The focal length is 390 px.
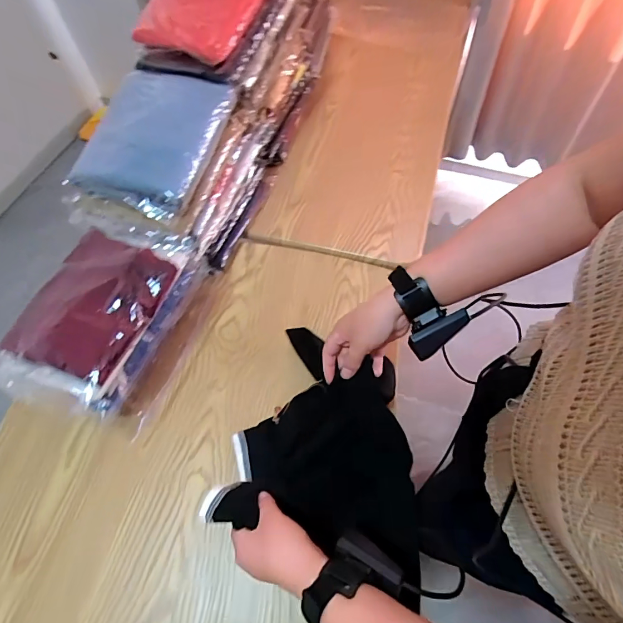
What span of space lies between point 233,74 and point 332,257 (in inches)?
13.41

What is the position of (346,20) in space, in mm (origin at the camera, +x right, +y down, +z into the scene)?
(112, -926, 1257)

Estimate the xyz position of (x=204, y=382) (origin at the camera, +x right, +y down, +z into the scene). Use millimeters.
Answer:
(-167, 112, 621)

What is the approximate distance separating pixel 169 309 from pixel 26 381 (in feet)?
0.67

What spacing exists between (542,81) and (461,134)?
0.34m

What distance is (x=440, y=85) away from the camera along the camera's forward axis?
113.6 centimetres

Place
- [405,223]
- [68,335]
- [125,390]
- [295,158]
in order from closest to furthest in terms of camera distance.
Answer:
1. [68,335]
2. [125,390]
3. [405,223]
4. [295,158]

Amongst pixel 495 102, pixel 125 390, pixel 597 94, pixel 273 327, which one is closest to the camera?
pixel 125 390

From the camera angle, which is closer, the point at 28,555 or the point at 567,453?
the point at 567,453

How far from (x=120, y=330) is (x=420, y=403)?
3.245 ft

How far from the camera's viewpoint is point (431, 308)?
1.420 feet

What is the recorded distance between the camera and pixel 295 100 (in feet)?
2.91

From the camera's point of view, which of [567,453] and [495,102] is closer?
[567,453]

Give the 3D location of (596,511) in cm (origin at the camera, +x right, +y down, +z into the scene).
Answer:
(13.9, 9.8, 19.3)

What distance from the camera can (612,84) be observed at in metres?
1.31

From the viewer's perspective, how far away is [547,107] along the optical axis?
146.4 centimetres

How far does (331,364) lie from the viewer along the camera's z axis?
0.50 metres

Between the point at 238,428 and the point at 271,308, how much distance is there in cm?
20.9

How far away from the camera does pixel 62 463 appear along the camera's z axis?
1.829ft

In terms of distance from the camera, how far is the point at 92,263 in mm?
573

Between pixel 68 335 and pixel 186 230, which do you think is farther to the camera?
pixel 186 230

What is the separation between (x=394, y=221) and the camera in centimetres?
78.2

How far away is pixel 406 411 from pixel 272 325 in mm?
763
